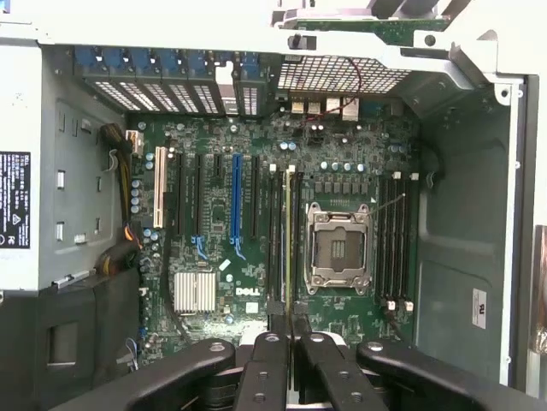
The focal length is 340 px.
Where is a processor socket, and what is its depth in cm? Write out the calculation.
Pixel: (338, 250)
Edge pixels: (338, 286), (339, 211)
Span in the image = sqrt((339 - 338)^2 + (286 - 211)^2) = 75 px
Real span ≈ 8.4 cm
Depth = focal length * real span / span in the image = 340 * 8.4 / 75 = 38.1 cm
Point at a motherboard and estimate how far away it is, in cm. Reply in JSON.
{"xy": [337, 211], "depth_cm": 37.6}
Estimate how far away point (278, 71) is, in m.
0.290
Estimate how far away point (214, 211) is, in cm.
37.3
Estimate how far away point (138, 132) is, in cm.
35.2
